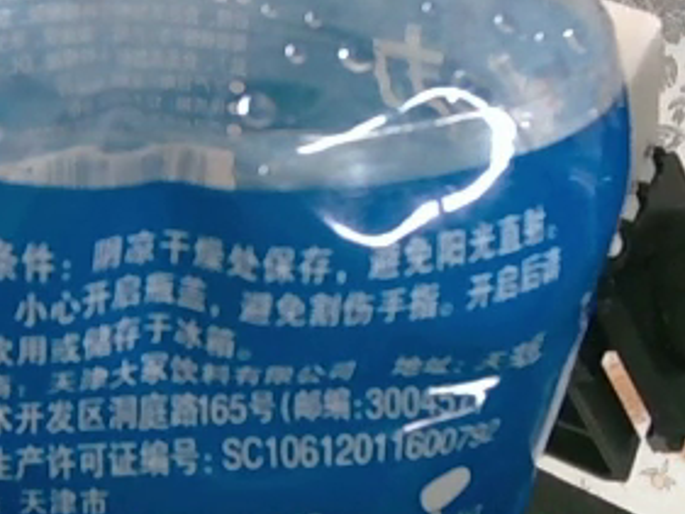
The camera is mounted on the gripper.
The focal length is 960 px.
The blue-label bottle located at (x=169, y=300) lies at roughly 55 millimeters from the camera.
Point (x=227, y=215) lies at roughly 55 millimeters from the camera.
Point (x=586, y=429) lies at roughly 367 millimeters from the camera.
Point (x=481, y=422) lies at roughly 65 millimeters from the camera.
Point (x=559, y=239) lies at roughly 63 millimeters from the camera.
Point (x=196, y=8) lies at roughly 61 millimeters from the camera.
